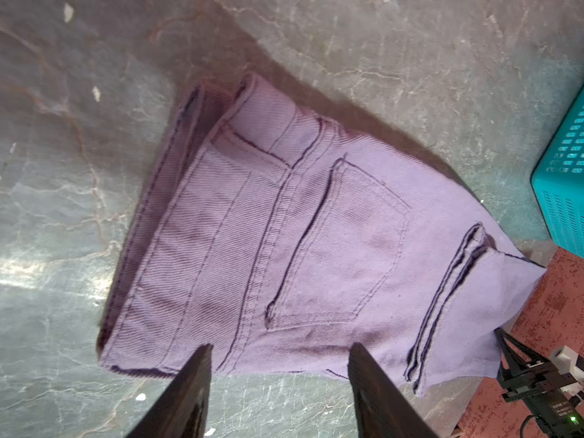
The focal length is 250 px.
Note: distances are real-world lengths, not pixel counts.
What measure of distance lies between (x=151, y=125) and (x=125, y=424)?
0.631 ft

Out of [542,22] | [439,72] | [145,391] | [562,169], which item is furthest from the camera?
[562,169]

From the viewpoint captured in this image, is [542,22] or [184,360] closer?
[184,360]

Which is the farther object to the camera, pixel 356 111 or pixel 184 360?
pixel 356 111

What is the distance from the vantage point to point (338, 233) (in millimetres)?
187

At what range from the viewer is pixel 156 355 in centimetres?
15.2

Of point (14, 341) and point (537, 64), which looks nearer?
point (14, 341)

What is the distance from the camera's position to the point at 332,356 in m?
0.237

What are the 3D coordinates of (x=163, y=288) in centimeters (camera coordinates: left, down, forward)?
(7.7, 3.9, 14.4)

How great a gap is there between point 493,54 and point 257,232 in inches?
11.48

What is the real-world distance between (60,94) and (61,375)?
0.146 metres

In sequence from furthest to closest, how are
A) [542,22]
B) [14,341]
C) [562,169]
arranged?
1. [562,169]
2. [542,22]
3. [14,341]

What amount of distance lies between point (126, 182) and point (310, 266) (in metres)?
0.129

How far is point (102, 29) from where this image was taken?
10.6 cm

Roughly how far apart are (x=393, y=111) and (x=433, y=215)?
0.372 feet

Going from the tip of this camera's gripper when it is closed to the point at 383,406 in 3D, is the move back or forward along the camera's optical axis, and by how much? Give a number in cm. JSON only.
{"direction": "back", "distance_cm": 2.9}

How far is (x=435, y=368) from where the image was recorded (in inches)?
14.96

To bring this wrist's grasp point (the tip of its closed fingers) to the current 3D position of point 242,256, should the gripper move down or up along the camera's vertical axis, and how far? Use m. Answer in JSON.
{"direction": "up", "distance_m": 0.027}

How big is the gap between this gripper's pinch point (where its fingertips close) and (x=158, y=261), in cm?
8.8

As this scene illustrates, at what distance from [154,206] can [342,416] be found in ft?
1.114

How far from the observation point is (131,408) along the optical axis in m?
0.168

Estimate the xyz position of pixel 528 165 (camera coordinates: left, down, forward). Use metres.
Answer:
(-0.344, -0.073, 0.374)

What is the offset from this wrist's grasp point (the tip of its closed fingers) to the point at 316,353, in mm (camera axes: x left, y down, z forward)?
(-26, 64, 129)

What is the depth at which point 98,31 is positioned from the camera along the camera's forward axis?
10.5 cm

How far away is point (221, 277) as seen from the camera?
15.8 cm

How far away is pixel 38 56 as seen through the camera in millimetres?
98

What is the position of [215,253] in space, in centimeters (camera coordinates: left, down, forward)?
(4.8, 2.0, 15.1)
